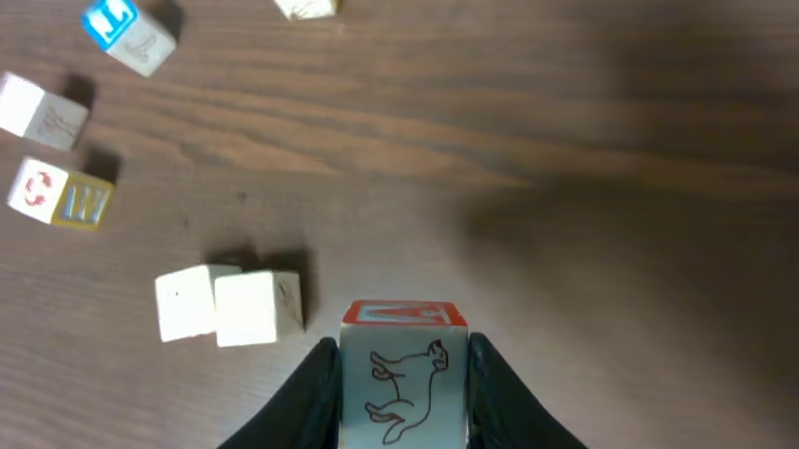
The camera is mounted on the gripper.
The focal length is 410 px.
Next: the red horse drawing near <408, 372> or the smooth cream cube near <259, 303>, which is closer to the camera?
red horse drawing
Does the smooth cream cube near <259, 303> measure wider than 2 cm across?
yes
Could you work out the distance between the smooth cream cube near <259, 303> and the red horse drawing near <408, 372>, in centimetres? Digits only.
11.9
